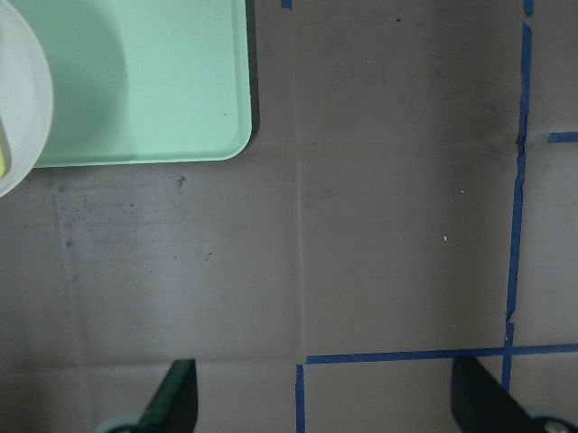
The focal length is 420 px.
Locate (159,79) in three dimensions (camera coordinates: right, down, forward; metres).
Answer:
(-0.130, -0.137, 0.416)

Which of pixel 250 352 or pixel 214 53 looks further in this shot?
pixel 250 352

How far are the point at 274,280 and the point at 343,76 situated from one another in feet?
0.748

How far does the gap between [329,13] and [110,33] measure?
213 mm

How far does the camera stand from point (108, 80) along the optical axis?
41.4 cm

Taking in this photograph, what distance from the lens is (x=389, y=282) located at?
467 mm

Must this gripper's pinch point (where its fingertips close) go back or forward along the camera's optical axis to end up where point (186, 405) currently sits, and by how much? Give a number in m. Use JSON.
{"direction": "back", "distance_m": 0.027}

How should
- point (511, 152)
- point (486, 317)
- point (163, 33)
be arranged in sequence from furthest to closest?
point (486, 317)
point (511, 152)
point (163, 33)

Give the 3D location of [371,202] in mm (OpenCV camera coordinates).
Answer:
(87, -16, 448)

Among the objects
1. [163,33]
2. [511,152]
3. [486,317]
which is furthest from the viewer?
[486,317]

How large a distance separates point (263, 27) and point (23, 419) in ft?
1.707

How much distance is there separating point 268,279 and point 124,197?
177 millimetres

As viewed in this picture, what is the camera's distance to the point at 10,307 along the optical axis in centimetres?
46.1

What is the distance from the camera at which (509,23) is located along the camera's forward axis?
41.3 centimetres

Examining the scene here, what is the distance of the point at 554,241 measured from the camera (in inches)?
18.13

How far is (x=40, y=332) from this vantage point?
468mm

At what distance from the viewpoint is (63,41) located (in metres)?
0.405

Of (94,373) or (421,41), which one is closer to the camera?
(421,41)

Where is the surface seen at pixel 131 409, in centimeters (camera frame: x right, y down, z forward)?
(-18.7, 22.7, 49.2)

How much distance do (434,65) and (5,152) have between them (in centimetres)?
43.9

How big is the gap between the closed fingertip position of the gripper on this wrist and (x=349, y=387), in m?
0.366

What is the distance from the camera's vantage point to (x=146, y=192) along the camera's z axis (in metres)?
0.439

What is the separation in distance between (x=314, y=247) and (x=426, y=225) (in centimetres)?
12.4

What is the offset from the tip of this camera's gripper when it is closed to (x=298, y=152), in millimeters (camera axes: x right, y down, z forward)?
(-4, -125, 275)

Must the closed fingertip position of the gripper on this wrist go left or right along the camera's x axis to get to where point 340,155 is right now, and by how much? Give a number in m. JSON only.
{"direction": "right", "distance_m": 0.041}

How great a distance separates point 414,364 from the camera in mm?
488

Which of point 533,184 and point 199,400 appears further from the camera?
point 199,400
